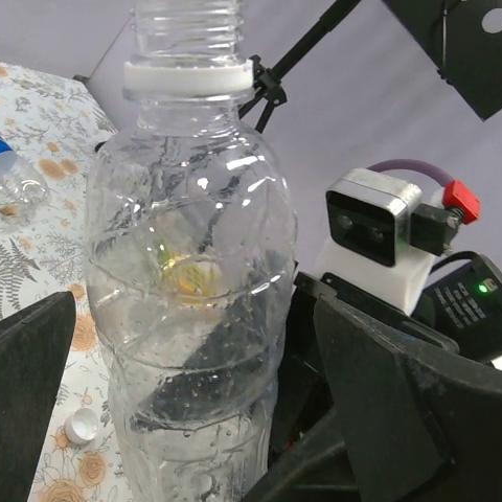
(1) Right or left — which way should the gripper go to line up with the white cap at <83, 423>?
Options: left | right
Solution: left
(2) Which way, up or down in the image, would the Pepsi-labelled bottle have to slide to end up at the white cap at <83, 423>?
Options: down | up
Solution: down
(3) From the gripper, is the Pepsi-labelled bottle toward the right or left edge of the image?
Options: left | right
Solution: left
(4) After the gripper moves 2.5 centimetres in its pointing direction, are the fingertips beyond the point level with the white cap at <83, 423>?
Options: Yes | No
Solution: No
